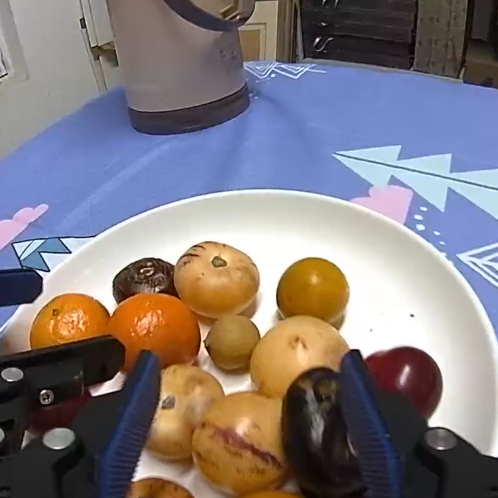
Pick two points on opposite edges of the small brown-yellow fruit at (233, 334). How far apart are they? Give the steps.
Actual span ≈ 2.8 cm
Edge pixels: (220, 367), (242, 315)
Span in the image = √((242 − 220)² + (367 − 315)²) = 56 px
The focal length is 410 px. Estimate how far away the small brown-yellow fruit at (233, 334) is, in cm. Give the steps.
Distance = focal length × actual span ÷ span in the image = 410 × 2.8 ÷ 56 = 20.5 cm
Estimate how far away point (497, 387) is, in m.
0.146
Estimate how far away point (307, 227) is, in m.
0.263
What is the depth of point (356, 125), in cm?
41.9
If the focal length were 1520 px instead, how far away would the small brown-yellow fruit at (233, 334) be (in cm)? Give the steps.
Distance = focal length × actual span ÷ span in the image = 1520 × 2.8 ÷ 56 = 76.0 cm
